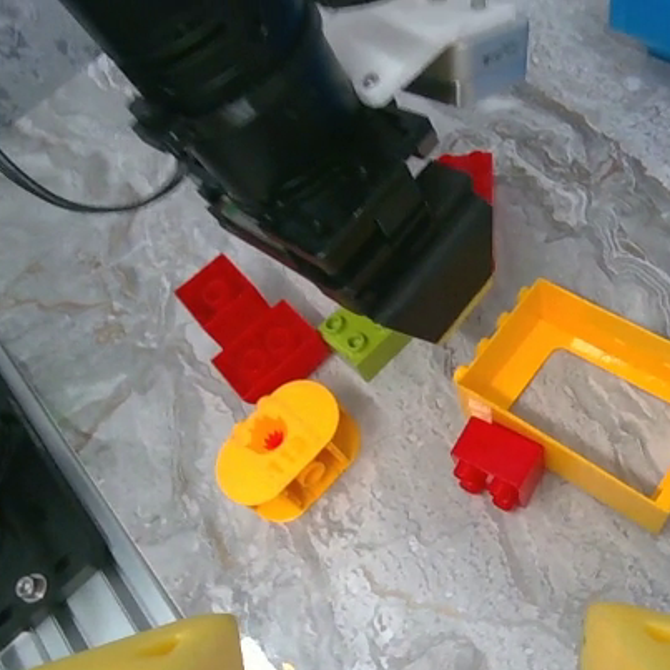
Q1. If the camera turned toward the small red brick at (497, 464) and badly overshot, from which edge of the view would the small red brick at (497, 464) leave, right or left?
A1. left

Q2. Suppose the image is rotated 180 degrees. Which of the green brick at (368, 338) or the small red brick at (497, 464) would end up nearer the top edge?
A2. the small red brick

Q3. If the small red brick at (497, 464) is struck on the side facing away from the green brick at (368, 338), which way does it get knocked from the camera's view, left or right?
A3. left

